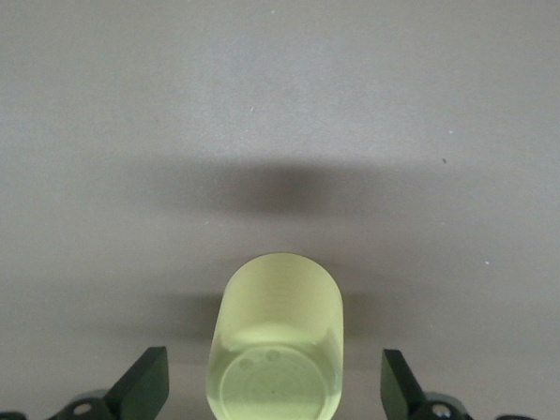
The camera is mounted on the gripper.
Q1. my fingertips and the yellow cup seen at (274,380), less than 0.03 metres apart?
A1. Yes.

